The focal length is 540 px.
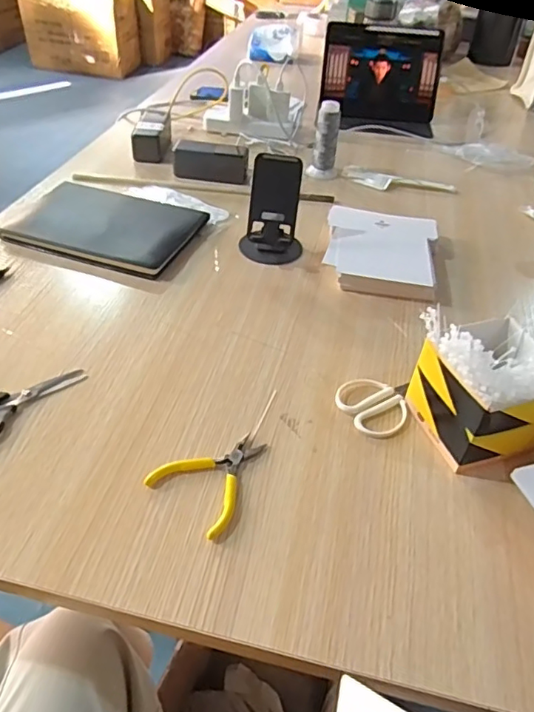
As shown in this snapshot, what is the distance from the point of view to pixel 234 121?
44.93 inches

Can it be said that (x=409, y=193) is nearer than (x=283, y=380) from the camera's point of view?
No

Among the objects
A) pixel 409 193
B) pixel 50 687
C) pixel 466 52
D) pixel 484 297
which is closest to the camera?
pixel 50 687

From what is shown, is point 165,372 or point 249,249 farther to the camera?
point 249,249

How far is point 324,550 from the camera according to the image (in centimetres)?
46.0

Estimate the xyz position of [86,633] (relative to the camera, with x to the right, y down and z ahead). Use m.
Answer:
(-0.202, 0.311, 0.594)

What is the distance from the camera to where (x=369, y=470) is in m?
0.526

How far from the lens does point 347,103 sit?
125.1 centimetres

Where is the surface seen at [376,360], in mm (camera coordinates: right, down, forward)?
(132, 5, 649)

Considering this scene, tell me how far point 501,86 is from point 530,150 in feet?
1.011

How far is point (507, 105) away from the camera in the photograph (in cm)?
149.0

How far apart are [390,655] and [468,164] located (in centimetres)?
97.5

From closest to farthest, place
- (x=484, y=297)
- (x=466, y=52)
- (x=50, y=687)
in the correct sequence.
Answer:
1. (x=50, y=687)
2. (x=484, y=297)
3. (x=466, y=52)

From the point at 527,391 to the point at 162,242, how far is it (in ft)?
1.805

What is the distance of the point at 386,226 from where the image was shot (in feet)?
2.713

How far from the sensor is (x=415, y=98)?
1.257 meters

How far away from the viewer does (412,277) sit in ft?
2.374

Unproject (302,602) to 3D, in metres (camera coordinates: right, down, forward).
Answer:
(0.029, 0.198, 0.426)

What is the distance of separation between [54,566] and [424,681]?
301 millimetres

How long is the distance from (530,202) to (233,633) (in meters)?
0.916

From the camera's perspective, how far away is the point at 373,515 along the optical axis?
1.602 feet

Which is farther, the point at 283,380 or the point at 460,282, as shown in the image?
the point at 460,282

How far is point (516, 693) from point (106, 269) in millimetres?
650
